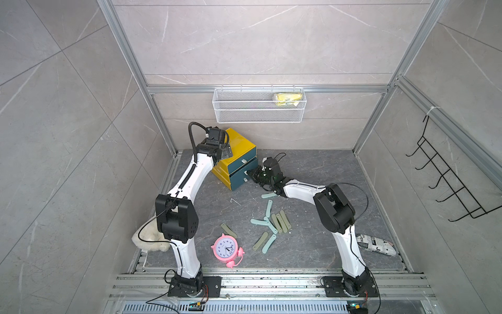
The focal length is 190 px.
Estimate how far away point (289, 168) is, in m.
1.14
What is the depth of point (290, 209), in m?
0.97
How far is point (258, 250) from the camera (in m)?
0.84
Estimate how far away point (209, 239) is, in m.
0.88
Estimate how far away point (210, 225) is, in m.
0.92
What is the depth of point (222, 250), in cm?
82.1
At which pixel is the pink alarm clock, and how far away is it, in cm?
(226, 248), 82.2 cm
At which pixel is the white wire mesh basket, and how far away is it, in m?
(273, 105), 0.912 m
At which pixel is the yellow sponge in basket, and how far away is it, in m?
(283, 99), 0.865 m
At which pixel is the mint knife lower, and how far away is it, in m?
(265, 248), 0.844 m
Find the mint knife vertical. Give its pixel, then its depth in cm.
(268, 209), 96.3 cm
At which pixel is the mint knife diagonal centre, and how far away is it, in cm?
(273, 229), 89.7 cm
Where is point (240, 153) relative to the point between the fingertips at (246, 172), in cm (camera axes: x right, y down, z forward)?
-2.8, -9.2, -7.2
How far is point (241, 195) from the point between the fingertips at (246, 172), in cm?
13.3
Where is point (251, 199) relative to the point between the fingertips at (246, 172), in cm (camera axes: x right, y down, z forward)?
2.4, 14.6, 2.5
